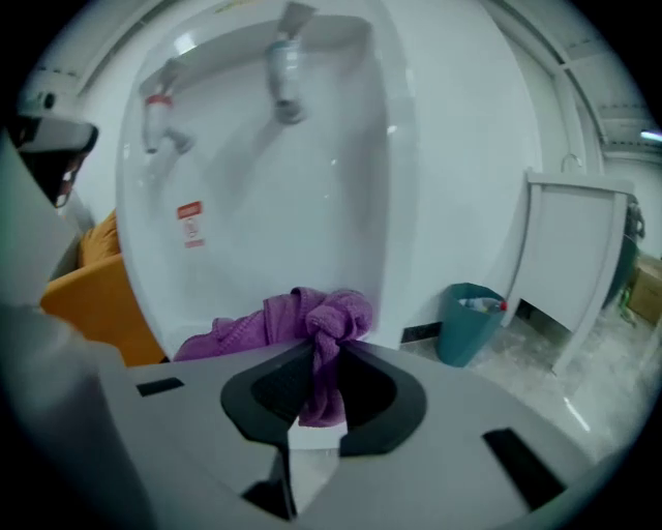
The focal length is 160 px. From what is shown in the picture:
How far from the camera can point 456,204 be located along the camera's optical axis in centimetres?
45.2

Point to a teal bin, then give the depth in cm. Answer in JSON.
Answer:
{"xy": [471, 321], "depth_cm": 43.1}

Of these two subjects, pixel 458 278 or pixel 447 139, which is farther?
pixel 458 278

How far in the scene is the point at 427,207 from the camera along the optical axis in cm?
45.7

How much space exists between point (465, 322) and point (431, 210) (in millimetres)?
422

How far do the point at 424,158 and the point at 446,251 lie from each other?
337 mm

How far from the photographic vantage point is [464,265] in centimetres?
54.2

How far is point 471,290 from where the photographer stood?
0.55 metres

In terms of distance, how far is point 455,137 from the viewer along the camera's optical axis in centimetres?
37.2

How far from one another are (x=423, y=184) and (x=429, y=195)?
0.04m

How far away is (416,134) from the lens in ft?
1.24

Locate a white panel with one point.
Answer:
(579,269)

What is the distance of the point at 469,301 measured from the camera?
53.4cm

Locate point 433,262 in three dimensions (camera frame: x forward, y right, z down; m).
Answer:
(0.531, 0.380, 0.000)

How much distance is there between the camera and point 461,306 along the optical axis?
47.3cm

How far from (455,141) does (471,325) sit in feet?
2.14

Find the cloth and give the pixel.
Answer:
(310, 316)

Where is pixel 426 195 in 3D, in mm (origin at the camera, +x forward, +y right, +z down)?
(443, 305, -219)
